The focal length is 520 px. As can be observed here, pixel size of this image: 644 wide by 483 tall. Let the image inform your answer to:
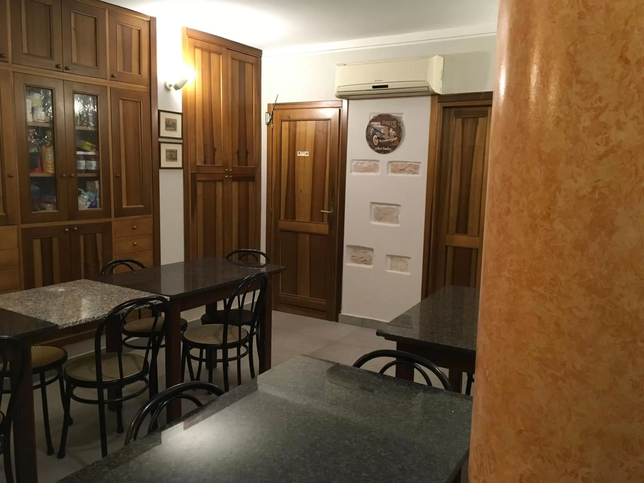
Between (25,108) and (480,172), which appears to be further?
(480,172)

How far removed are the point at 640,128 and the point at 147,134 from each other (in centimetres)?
402

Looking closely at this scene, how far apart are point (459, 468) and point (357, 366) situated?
680 mm

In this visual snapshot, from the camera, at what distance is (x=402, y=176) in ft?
14.9

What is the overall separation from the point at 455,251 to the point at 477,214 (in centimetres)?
37

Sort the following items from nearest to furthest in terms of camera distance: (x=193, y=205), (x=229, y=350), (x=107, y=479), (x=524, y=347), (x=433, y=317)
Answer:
(x=524, y=347), (x=107, y=479), (x=433, y=317), (x=229, y=350), (x=193, y=205)

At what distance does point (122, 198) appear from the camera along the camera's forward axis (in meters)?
3.94

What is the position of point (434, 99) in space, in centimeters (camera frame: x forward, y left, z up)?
(430, -94, 118)

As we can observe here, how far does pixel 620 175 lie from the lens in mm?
495

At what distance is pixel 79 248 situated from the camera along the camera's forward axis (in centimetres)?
367

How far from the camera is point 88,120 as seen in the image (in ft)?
12.0

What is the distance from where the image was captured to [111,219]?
12.7 ft

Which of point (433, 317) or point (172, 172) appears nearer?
point (433, 317)

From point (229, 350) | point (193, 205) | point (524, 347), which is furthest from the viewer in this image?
point (193, 205)

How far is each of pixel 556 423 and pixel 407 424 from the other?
0.86m

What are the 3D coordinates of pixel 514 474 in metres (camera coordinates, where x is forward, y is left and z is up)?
(0.62, -0.23, -0.28)

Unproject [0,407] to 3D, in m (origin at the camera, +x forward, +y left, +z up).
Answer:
(2.33, 1.45, -0.75)

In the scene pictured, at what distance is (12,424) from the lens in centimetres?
207

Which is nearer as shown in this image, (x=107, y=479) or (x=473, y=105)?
(x=107, y=479)

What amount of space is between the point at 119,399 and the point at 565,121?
2.36 meters

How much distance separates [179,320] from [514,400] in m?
2.40

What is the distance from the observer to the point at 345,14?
388 cm

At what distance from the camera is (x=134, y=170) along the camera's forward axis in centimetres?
401
